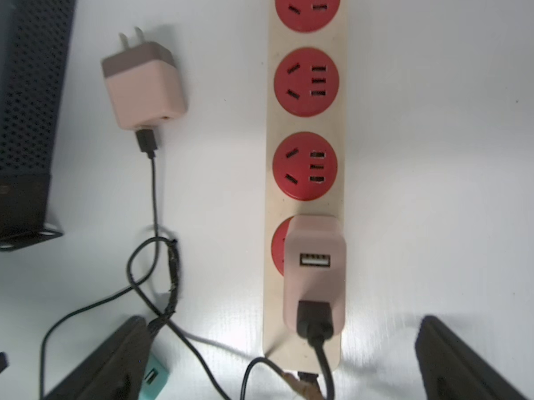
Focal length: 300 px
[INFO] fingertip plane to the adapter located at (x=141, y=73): 13.1 cm
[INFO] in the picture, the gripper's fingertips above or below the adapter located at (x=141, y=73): below
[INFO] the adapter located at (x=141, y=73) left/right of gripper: left
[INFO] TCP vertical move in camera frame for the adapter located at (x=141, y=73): up
